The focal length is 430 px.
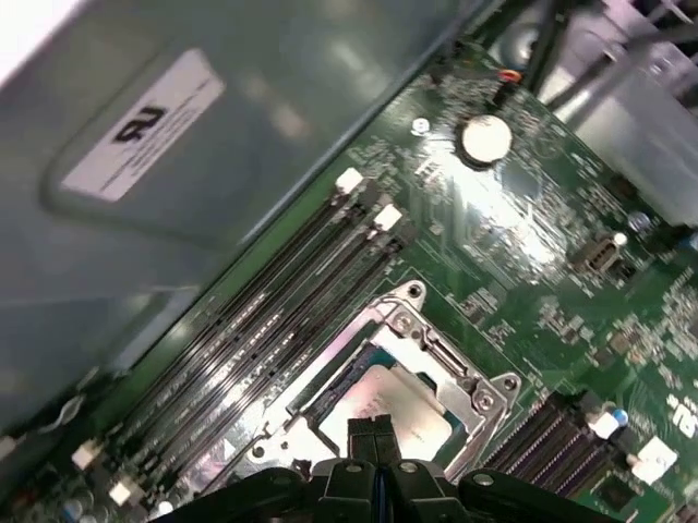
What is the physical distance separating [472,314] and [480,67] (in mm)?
106

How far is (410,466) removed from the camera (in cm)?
11.1

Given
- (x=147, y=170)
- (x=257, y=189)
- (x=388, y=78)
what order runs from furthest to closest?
(x=388, y=78) → (x=257, y=189) → (x=147, y=170)

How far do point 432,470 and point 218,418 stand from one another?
10.4 cm

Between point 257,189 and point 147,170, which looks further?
point 257,189

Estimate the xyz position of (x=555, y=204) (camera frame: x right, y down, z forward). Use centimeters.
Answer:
(8.9, -2.6, 18.3)

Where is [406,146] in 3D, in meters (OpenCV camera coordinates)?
(0.025, -0.051, 0.183)

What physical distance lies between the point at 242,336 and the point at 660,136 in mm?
208

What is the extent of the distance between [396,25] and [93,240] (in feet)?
0.334

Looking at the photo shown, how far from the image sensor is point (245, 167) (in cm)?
12.0

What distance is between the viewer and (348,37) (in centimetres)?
10.7

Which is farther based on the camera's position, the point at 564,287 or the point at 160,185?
the point at 564,287

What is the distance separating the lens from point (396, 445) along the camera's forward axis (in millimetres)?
132

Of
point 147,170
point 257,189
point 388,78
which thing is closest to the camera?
point 147,170

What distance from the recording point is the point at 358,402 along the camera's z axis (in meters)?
0.173

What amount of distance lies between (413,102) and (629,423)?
0.536ft

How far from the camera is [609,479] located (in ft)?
0.554

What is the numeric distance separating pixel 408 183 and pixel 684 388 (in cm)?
14.5

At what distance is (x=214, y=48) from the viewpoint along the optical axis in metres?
0.070

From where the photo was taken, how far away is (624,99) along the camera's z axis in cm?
19.8

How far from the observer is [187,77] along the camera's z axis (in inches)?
2.77

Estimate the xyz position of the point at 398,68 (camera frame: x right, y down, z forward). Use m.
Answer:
(0.020, -0.076, 0.165)
